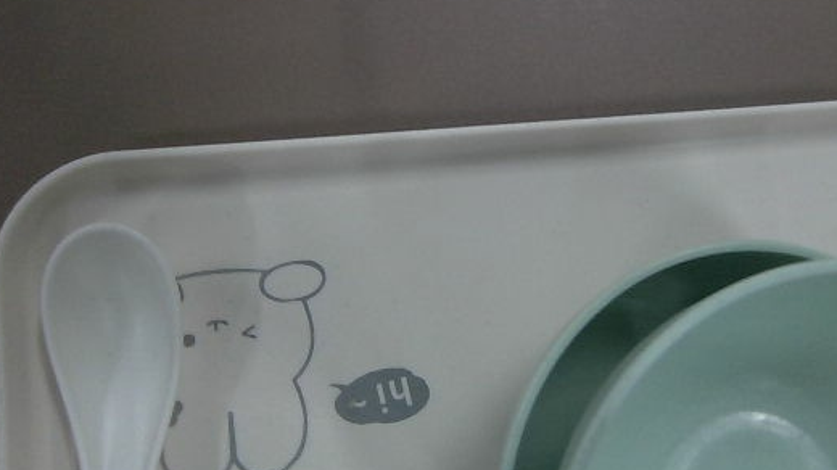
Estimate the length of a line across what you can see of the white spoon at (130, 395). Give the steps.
Actual size ≈ 2.9 cm
Edges: (62, 399), (173, 394)
Size in pixels = √((173 - 62)² + (399 - 394)²) = 111 px
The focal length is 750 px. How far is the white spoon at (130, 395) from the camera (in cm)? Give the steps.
Distance = focal length · actual size / size in pixels = 750 · 2.9 / 111 = 19.6 cm
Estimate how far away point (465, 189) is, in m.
0.243
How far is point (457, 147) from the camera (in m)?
0.241
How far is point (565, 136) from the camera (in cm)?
24.5
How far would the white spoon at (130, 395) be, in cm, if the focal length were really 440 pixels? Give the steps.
Distance = focal length · actual size / size in pixels = 440 · 2.9 / 111 = 11.5 cm
